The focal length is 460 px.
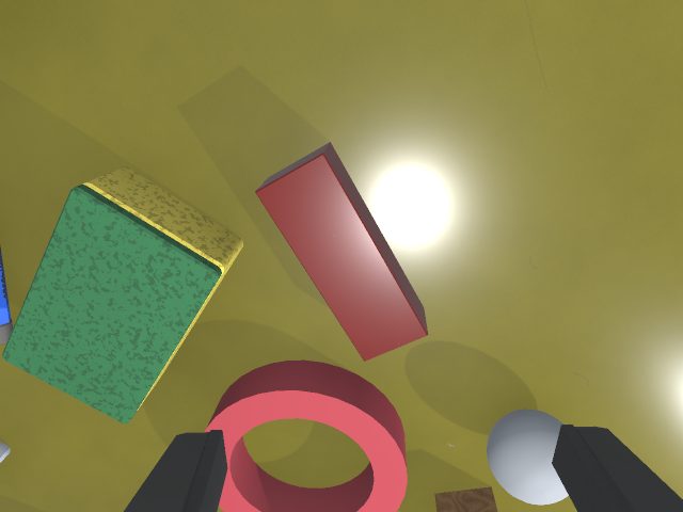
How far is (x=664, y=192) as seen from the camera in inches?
7.55

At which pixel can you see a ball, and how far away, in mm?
(526, 456), 208 mm

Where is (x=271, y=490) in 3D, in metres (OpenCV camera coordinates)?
(-0.041, 0.137, 0.269)

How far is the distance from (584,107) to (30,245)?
259mm

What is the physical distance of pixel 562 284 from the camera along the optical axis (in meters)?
0.212

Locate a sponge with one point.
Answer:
(117,291)

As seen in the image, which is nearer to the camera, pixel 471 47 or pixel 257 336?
pixel 471 47

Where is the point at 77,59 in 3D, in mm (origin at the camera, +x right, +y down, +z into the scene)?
(-109, -82, 191)

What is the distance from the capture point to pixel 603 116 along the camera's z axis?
0.182 metres

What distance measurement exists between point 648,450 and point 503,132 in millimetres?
191

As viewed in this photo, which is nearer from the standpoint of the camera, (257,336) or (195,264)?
(195,264)

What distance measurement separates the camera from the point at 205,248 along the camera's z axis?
0.191 meters

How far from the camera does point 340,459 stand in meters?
0.266

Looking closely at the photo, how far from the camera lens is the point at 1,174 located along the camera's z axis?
21.4 centimetres

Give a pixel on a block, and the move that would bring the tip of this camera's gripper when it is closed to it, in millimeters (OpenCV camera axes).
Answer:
(344, 252), offset (-8, -35, 107)

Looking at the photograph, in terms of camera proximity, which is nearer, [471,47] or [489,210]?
[471,47]

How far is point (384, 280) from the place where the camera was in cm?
19.1

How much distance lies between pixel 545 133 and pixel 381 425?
150mm

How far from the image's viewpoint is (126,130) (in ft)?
0.660

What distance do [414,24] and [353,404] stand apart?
6.57 inches
